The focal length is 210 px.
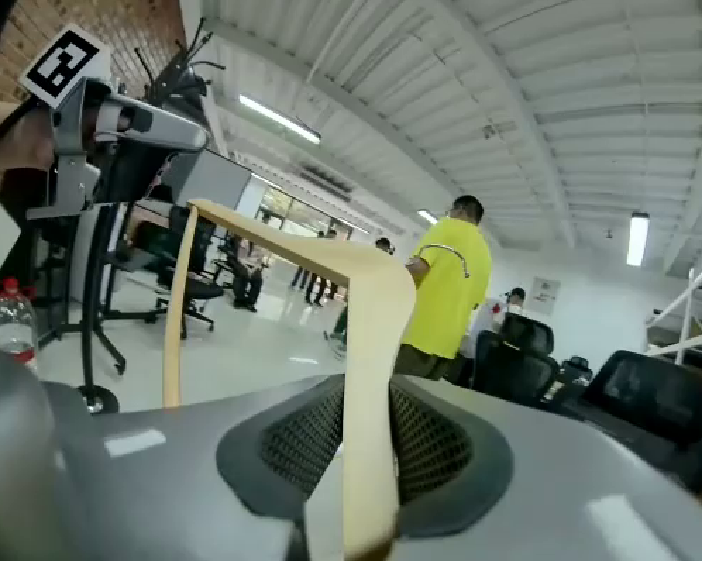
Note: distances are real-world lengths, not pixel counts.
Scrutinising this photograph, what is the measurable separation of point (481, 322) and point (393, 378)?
142.61 inches

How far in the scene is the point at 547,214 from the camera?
2.131 meters

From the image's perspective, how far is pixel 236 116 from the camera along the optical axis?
2832 mm

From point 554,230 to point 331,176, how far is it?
4178 millimetres

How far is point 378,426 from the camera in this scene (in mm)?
95

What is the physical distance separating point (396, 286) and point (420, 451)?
9.2cm

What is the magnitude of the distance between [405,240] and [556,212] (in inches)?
125.62

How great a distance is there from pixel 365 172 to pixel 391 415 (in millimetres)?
4015

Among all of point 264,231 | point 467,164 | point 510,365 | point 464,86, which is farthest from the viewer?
point 467,164

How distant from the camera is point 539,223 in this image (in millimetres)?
2419

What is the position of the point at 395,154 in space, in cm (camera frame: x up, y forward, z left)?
(175.2, 263.2, -58.9)

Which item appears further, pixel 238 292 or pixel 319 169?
pixel 319 169

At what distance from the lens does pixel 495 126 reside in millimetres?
1413

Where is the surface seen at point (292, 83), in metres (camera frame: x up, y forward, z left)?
(2.244, 1.890, 0.728)

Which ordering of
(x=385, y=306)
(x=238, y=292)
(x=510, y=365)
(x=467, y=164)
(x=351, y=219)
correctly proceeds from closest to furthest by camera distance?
(x=385, y=306), (x=510, y=365), (x=467, y=164), (x=238, y=292), (x=351, y=219)

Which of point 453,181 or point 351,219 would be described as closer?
point 453,181

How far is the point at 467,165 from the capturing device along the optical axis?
2.169m

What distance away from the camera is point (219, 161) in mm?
2001

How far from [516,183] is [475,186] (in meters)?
0.590

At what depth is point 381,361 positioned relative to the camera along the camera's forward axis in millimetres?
109

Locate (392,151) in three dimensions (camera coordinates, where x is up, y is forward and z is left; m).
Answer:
(1.770, 2.596, -0.543)

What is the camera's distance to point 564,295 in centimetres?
224.3

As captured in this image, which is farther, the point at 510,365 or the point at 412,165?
the point at 412,165
